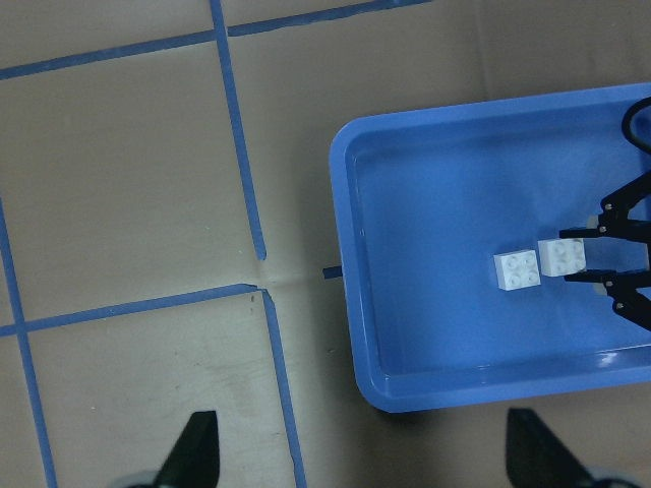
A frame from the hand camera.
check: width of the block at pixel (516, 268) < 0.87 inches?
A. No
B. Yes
A.
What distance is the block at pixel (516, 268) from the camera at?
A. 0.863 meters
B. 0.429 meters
B.
